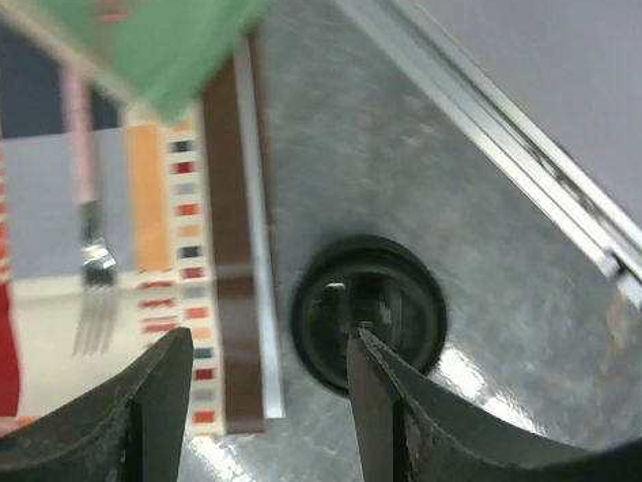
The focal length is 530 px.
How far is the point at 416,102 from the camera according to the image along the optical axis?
1.159 ft

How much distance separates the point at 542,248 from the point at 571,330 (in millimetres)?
56

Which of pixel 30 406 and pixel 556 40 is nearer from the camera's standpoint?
pixel 556 40

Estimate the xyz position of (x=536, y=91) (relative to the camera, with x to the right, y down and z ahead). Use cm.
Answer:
(12.9, -8.9, 33.5)

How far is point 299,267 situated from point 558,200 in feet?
0.56

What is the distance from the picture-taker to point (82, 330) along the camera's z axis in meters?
0.35

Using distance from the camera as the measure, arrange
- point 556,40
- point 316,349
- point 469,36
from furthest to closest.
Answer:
point 469,36, point 556,40, point 316,349

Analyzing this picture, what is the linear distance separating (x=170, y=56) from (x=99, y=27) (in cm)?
6.9

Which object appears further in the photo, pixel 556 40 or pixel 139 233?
pixel 139 233

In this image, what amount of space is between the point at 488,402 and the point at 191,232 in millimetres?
226

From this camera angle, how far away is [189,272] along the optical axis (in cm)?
35.0

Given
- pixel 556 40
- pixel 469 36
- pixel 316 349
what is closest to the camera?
pixel 316 349

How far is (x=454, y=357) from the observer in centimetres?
35.2

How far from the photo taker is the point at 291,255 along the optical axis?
0.35 meters

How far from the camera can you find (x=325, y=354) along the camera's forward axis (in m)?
0.28

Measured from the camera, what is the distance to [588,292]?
1.157 feet

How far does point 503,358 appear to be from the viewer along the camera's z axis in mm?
352

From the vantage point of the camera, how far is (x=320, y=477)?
1.156 feet

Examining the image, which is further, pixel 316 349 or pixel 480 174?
pixel 480 174

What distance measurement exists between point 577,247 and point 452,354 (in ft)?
0.34

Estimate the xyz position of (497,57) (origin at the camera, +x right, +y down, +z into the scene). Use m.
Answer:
(0.107, -0.111, 0.338)

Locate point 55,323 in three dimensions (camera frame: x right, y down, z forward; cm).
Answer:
(-18.3, 5.7, 35.0)
